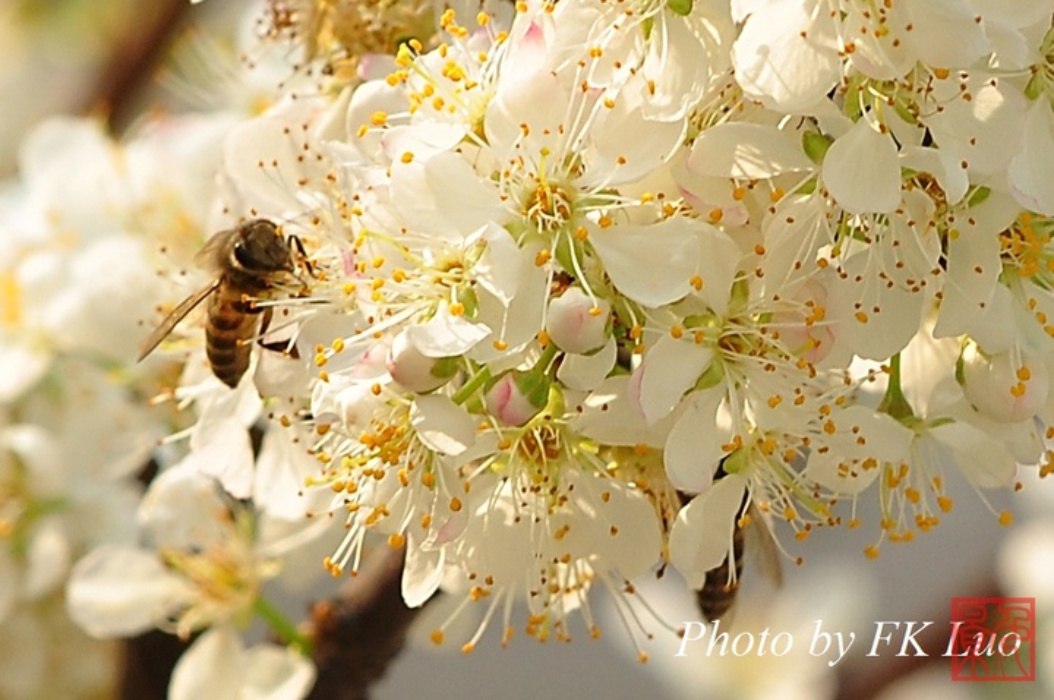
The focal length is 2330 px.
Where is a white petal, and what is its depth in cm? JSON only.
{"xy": [968, 276], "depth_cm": 16.2}
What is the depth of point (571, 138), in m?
0.163
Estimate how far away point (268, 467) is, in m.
0.190
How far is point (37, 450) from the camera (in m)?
0.236
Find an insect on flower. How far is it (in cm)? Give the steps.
Location: (236, 293)
Endpoints: (210, 365), (274, 224)
Apparent size = sqrt((274 - 210)^2 + (365 - 224)^2) = 155 px
Real size ≈ 1.2 cm
Depth = focal length * real size / apparent size = 2330 * 1.2 / 155 = 18.0 cm
